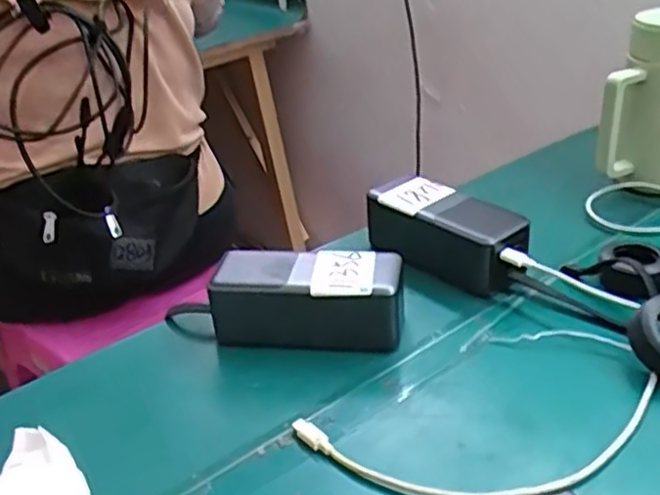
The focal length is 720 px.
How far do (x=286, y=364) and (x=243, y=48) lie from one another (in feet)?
2.65

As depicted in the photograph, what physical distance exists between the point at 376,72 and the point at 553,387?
1.22 m

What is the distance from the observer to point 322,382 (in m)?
0.46

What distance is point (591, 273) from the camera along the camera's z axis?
1.753ft

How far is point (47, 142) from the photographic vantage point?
2.407 ft

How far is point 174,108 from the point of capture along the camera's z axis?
2.697 ft

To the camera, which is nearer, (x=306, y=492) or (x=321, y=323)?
(x=306, y=492)

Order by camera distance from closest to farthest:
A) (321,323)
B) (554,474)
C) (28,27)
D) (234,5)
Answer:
(554,474)
(321,323)
(28,27)
(234,5)

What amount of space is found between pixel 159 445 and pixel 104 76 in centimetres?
37.0

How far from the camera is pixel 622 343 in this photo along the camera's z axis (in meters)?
0.46

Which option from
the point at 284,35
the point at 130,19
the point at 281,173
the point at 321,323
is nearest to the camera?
the point at 321,323

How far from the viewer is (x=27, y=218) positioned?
79.6 centimetres

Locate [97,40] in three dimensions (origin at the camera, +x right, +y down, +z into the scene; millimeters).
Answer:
(-210, -187, 653)

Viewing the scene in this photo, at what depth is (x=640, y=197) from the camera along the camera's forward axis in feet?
2.11

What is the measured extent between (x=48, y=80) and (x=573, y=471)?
0.53 metres

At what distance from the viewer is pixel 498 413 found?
42.9 centimetres

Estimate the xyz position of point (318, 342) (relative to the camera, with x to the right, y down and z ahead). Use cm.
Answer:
(-0.8, 6.5, 49.4)

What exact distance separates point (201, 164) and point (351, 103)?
702 mm

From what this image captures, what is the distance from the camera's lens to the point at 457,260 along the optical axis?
53.2 cm

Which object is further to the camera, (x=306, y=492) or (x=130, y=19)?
(x=130, y=19)

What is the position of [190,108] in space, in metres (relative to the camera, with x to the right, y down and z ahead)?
(-0.167, -0.166, 0.862)
